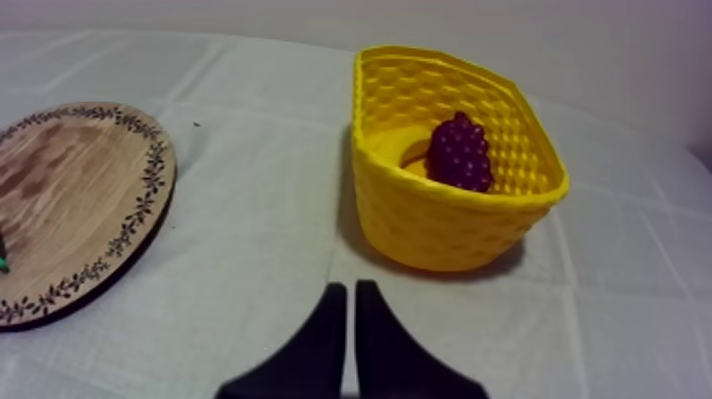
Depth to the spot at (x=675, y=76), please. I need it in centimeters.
Depth: 58.2 centimeters.

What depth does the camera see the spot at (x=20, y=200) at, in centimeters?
I'd estimate 30.2 centimeters.

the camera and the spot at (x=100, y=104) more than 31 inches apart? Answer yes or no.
no

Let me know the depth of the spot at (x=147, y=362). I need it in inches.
Close to 9.3 inches.

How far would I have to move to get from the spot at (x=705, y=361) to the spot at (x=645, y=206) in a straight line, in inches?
Roughly 9.4 inches.

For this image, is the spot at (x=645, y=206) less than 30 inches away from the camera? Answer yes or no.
yes

